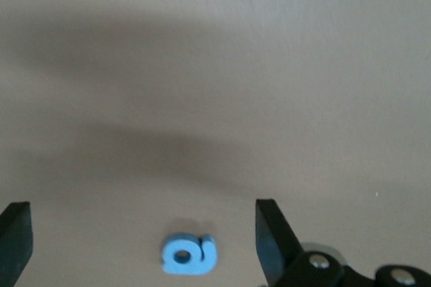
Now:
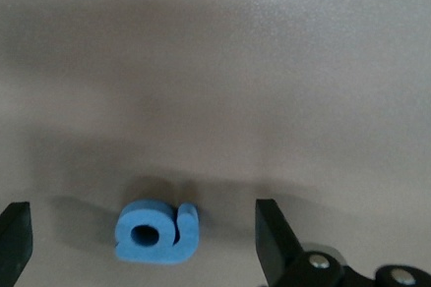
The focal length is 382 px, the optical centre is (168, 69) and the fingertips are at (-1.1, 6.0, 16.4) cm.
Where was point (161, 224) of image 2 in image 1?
[192, 249]
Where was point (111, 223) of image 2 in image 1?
[159, 249]
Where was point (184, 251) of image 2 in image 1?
[207, 265]
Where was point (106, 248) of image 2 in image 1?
[156, 266]
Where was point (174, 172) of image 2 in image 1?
[198, 216]
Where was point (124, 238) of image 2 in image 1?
[169, 259]
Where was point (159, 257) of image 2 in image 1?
[192, 269]
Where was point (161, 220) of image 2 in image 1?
[192, 246]
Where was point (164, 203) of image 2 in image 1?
[193, 236]
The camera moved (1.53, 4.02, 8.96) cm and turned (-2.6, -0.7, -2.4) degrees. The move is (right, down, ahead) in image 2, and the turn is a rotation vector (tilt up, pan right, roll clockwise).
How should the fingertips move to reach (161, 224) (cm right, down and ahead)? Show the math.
Match in image 1: (192, 249)
Lens distortion: small
Without the rotation = (192, 249) rotated by (2.6, 0.7, 2.4) degrees = (189, 229)
Shift in x = 189 - 161 = 28 px
Pixels from centre = 189 - 168 = 21 px
Depth = (focal length * move right - pixels from centre * move ahead) / shift = (382 * 1.53 - 21 * 8.96) / 28 = (584.46 - 188.16) / 28 = 396.3 / 28 = 14.2 cm
Right of the camera = (x - centre x) * depth / focal length = (161 - 168) * 14.2 / 382 = -0.3 cm
Down from the camera = (y - centre y) * depth / focal length = (224 - 69) * 14.2 / 382 = 5.8 cm
Offset = (right, down, depth) - fingertips = (-0.3, 5.8, 14.2) - (-1.1, 6.0, 16.4) = (0.8, -0.2, -2.2) cm
Between the fingers? yes
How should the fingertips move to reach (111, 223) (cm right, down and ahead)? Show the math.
Match in image 1: (159, 249)
Lens distortion: small
Without the rotation = (159, 249) rotated by (2.6, 0.7, 2.4) degrees = (157, 228)
Shift in x = 157 - 111 = 46 px
Pixels from centre = 157 - 168 = -11 px
Depth = (focal length * move right - pixels from centre * move ahead) / shift = (382 * 1.53 - (-11) * 8.96) / 46 = (584.46 - (-98.56)) / 46 = 683.02 / 46 = 14.8 cm
Right of the camera = (x - centre x) * depth / focal length = (111 - 168) * 14.8 / 382 = -2.2 cm
Down from the camera = (y - centre y) * depth / focal length = (223 - 69) * 14.8 / 382 = 6.0 cm
Offset = (right, down, depth) - fingertips = (-2.2, 6.0, 14.8) - (-1.1, 6.0, 16.4) = (-1.1, 0.0, -1.6) cm
Between the fingers? yes
